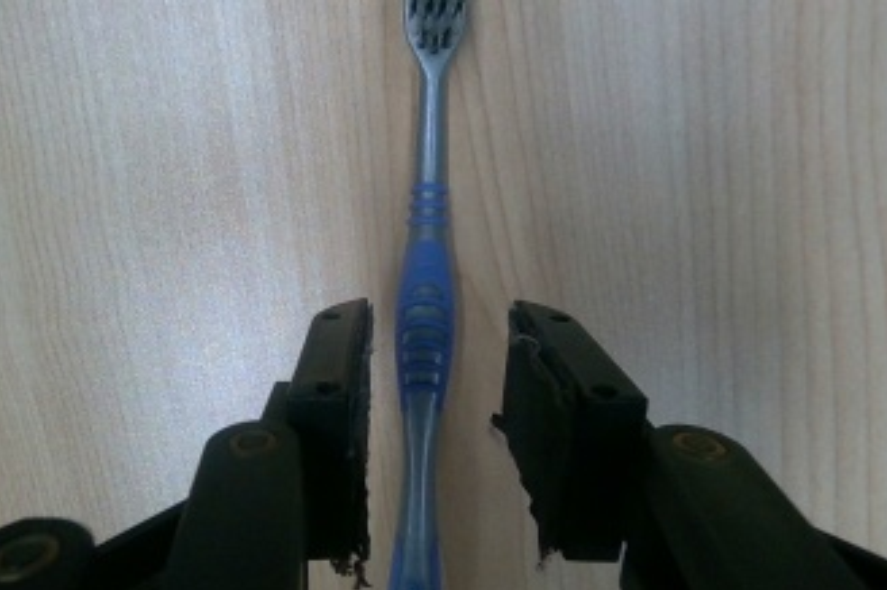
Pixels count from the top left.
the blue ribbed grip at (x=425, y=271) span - 4.5 cm.
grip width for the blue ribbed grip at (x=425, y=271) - 1.1 cm.
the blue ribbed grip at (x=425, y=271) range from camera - 12.5 cm.
